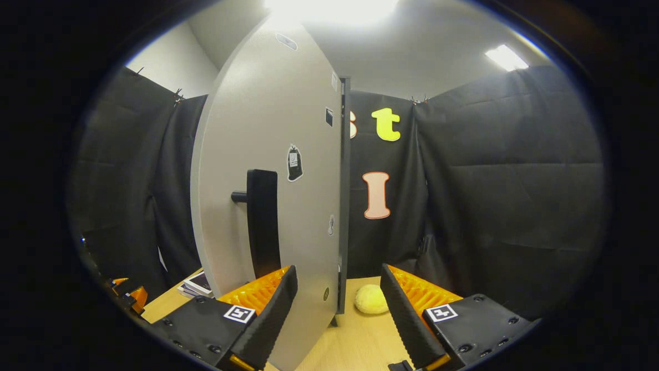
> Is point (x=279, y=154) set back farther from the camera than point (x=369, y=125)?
Nope.
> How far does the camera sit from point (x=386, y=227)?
998 mm.
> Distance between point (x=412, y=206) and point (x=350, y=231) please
428 mm.
